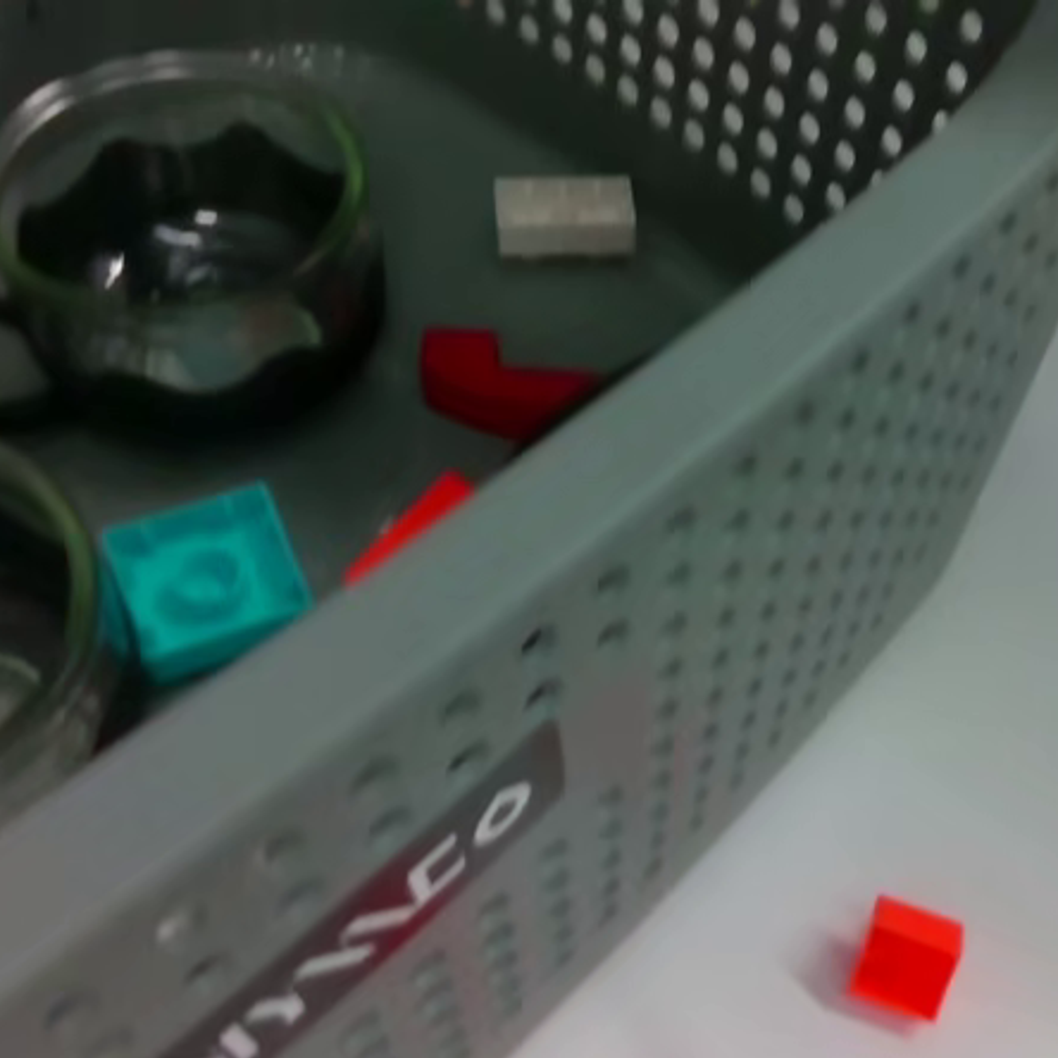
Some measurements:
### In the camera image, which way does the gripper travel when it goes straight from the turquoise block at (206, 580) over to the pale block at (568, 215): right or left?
right

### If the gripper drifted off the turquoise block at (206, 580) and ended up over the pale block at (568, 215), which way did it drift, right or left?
right

